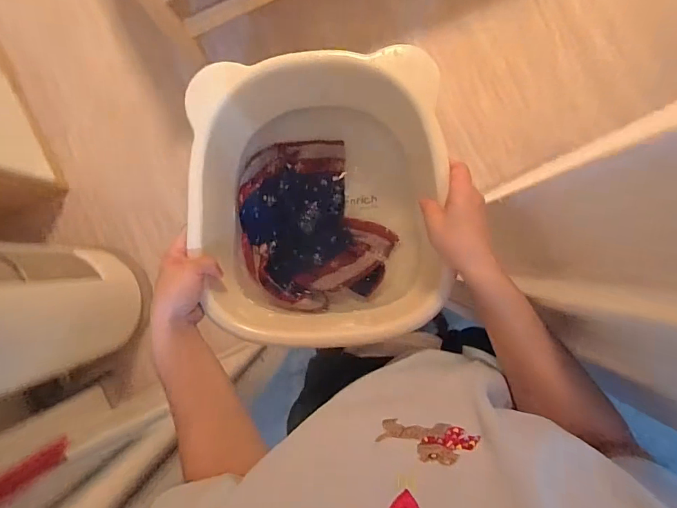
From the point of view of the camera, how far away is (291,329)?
49.7 cm

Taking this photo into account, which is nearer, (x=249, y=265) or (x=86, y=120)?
(x=249, y=265)

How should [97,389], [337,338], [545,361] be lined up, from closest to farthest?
[545,361] < [337,338] < [97,389]

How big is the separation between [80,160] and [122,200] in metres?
0.195

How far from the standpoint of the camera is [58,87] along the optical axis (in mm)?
1454

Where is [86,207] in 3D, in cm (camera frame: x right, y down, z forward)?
(-91.0, -16.6, 148.4)

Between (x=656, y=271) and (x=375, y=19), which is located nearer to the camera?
(x=656, y=271)

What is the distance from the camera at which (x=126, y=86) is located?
143.9cm

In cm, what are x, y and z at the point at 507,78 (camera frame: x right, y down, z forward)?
(57.1, -59.3, 139.4)

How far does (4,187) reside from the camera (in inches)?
49.48

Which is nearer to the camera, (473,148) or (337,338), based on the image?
(337,338)

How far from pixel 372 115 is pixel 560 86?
112.9 cm

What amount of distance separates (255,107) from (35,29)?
1440 mm

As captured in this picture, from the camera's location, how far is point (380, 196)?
1.930 ft

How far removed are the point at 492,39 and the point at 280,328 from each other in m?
1.303

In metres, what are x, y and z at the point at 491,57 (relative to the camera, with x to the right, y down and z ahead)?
(0.512, -0.657, 1.377)

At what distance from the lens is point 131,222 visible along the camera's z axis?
1.506 metres

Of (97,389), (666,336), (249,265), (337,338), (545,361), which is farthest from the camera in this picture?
(97,389)

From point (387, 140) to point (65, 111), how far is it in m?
1.403

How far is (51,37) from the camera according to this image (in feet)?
4.676

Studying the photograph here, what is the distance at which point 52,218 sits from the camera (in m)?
1.455

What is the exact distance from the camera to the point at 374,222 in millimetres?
592

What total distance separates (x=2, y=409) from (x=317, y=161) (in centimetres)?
104.4
